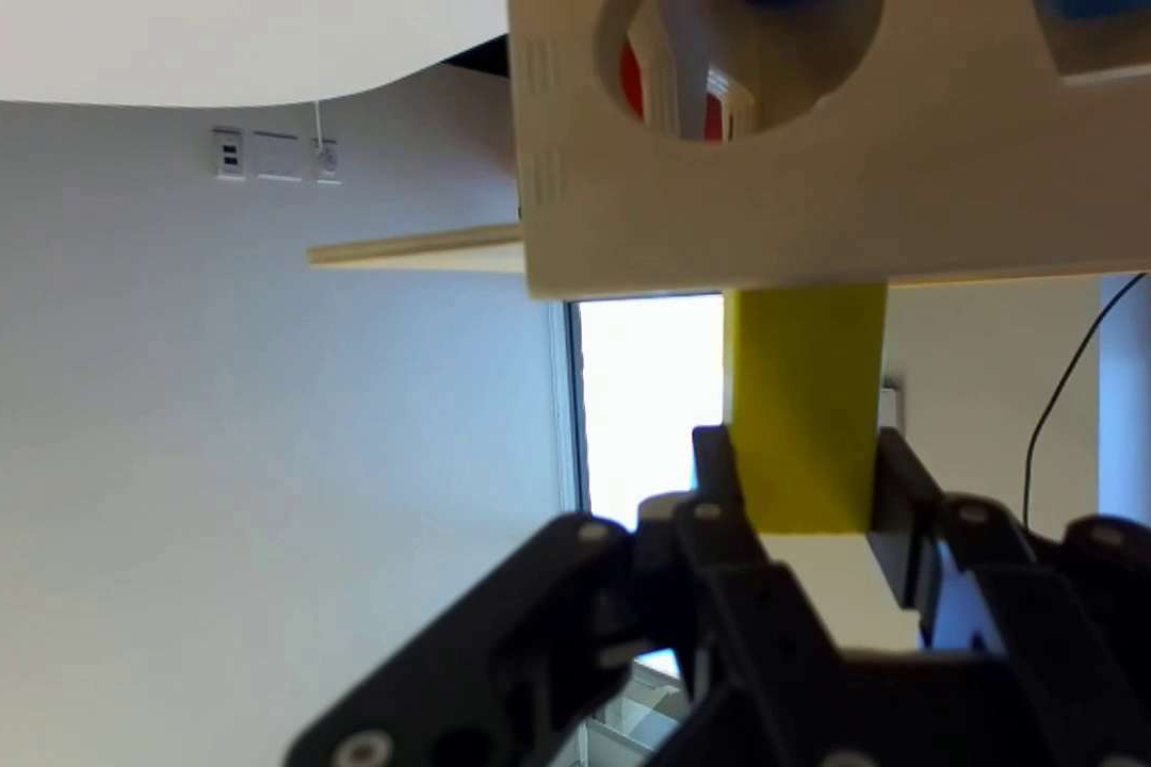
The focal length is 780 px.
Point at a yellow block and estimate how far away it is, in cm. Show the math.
Location: (800, 331)
Endpoints: (725, 408), (876, 408)
Size in pixels = 876 - 725 = 151 px
Real size ≈ 2.9 cm
Depth = focal length * real size / size in pixels = 780 * 2.9 / 151 = 15.0 cm
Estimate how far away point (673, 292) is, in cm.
13.3
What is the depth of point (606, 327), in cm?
274.0
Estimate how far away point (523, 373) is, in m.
2.636
